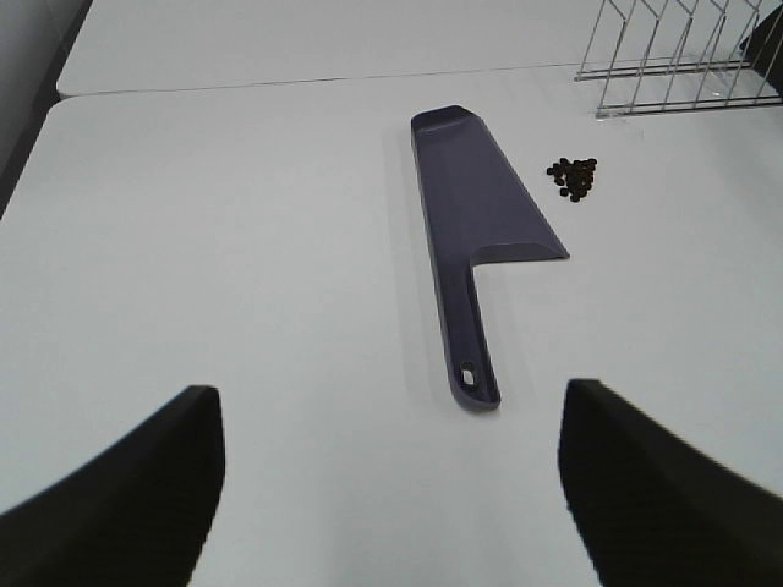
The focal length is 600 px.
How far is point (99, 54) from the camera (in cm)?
71.2
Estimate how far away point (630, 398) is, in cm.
41.5
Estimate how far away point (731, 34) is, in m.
0.744
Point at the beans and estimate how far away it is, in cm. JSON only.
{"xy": [573, 176], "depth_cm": 56.8}
